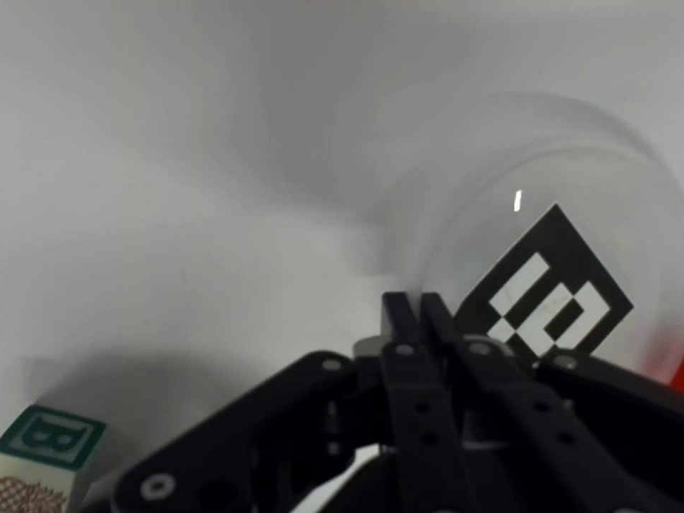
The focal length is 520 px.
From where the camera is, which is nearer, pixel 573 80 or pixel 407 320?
pixel 407 320

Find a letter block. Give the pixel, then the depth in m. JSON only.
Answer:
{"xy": [38, 457], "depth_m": 0.178}

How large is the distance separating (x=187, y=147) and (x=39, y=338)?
3.67 inches

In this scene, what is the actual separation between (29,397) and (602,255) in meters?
0.23

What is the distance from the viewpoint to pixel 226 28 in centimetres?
16.8

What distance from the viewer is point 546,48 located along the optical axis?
0.584ft

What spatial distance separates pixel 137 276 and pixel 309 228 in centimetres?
6.6

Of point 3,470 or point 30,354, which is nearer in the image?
point 3,470

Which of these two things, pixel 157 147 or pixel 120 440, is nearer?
pixel 157 147

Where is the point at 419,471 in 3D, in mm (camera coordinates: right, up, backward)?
(12, -33, -79)

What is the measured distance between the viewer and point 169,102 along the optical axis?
0.566 feet

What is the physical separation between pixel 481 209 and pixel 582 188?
0.121ft

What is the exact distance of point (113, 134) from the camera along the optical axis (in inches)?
6.84

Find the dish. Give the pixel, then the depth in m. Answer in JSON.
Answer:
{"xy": [652, 193], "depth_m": 0.194}

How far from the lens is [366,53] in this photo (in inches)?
6.83

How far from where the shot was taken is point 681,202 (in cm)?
19.5

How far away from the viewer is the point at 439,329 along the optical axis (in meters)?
0.14

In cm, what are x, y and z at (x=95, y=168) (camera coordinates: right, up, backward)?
(-8.5, 3.0, -17.7)

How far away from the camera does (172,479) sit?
0.277ft
